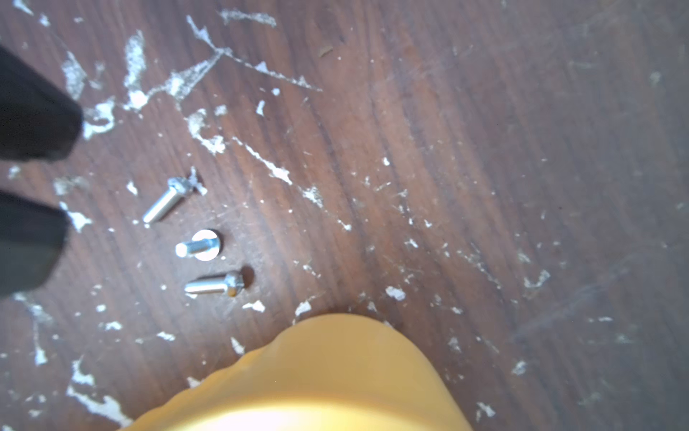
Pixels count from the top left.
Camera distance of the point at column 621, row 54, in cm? 9.3 cm
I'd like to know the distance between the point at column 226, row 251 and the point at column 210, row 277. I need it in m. 0.012 m
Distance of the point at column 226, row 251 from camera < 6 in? yes
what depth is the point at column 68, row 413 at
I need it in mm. 107 mm
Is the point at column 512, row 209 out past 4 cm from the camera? yes
